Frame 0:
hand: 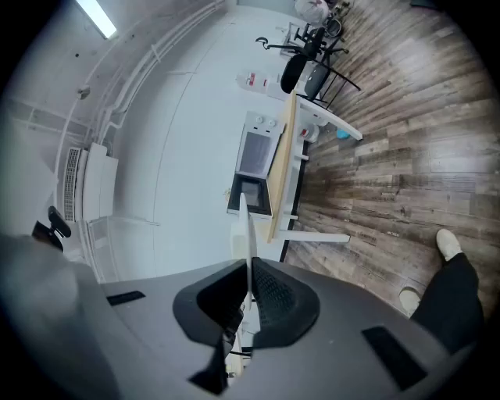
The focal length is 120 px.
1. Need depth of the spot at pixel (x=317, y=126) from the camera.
1.35m.
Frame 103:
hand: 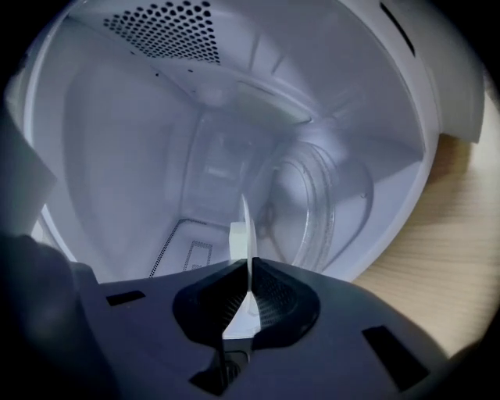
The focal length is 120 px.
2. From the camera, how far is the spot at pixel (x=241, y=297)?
0.09m.
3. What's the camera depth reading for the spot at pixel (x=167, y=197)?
0.22m.
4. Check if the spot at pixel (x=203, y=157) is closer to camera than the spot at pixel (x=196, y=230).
Yes.
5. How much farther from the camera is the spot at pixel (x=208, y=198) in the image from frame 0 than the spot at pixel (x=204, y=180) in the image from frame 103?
1.27m.
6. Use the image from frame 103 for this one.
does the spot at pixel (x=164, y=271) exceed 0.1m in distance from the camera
Yes.
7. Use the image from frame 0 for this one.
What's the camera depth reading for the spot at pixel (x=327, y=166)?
1.19m.
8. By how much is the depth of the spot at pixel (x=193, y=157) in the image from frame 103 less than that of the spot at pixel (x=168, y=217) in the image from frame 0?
1.26m.
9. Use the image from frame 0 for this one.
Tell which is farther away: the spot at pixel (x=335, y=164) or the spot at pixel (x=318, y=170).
The spot at pixel (x=318, y=170).
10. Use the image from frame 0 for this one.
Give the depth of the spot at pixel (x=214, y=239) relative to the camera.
1.62m.
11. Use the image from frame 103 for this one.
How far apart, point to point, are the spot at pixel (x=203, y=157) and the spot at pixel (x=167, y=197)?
0.12m.
